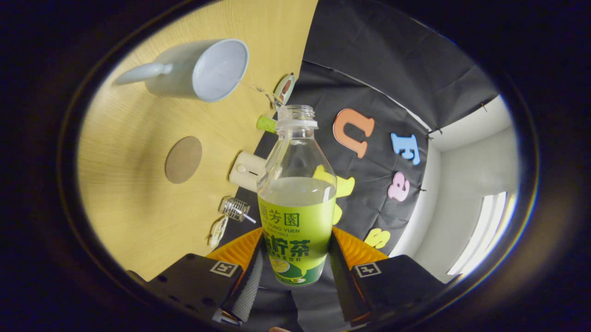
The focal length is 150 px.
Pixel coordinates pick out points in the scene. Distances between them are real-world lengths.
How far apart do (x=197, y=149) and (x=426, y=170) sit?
1.65 m

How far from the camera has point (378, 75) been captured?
0.76 meters

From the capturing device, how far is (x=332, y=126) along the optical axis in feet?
2.85

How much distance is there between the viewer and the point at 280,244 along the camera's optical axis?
95mm

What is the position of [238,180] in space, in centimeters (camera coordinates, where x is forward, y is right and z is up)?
(52.8, -22.9, -5.2)

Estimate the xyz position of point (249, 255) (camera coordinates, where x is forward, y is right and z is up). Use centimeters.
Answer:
(8.3, -3.6, -7.0)

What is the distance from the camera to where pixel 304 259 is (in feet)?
0.32

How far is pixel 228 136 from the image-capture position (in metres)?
0.44

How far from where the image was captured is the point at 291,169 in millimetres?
95

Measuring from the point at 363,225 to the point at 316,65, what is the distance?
1372 millimetres

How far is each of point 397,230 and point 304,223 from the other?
134.2 cm

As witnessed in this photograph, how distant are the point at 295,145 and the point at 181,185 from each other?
33.1 centimetres

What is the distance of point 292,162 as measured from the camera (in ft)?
0.32

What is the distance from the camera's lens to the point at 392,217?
0.95 m

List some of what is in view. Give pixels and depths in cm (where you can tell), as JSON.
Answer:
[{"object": "round coaster", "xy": [183, 160], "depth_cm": 24.4}, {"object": "cup", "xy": [202, 69]}, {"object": "uncapped bottle", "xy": [297, 203], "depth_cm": 8.9}, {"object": "bench", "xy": [124, 184]}]

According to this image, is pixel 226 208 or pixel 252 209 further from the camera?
pixel 252 209

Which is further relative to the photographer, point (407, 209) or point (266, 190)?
point (407, 209)

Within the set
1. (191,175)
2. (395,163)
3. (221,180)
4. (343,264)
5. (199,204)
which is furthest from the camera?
(395,163)
